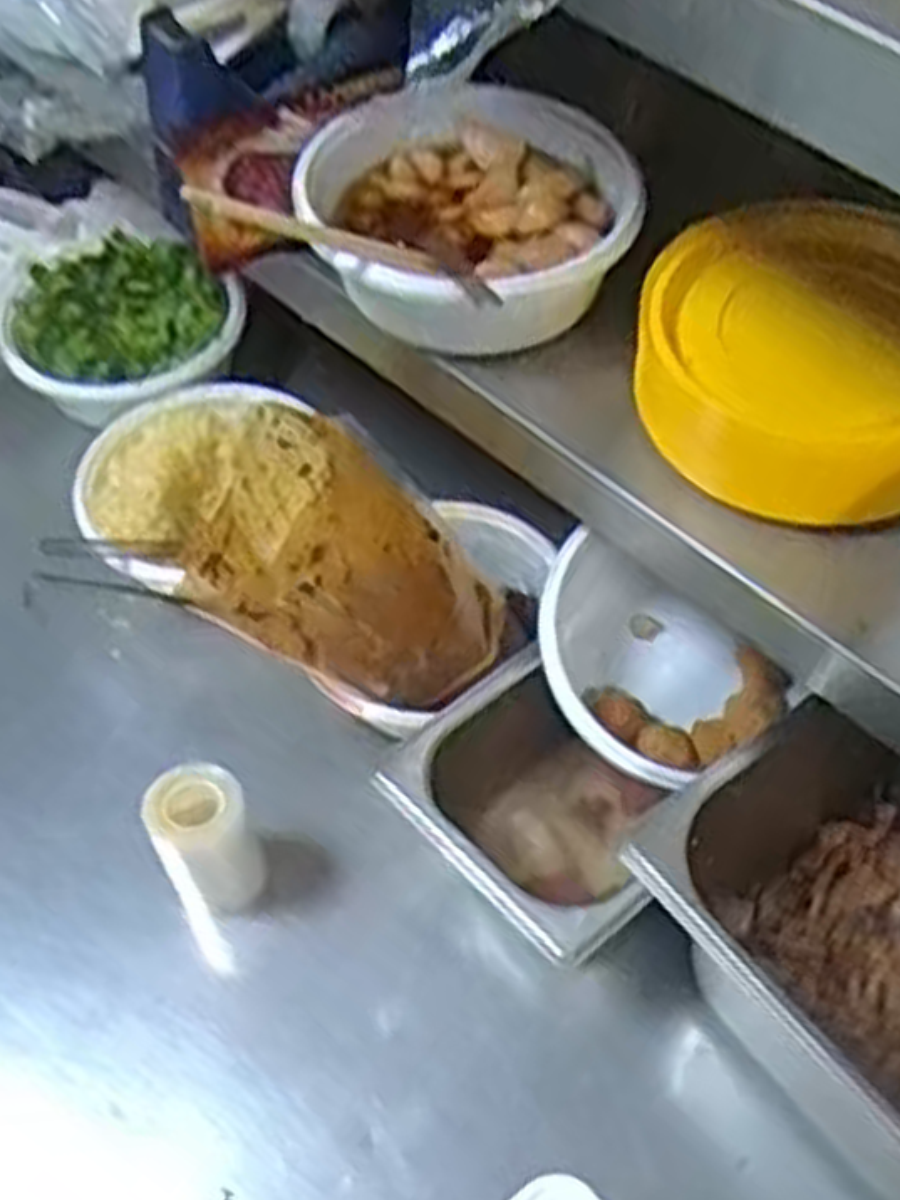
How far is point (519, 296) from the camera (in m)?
0.668
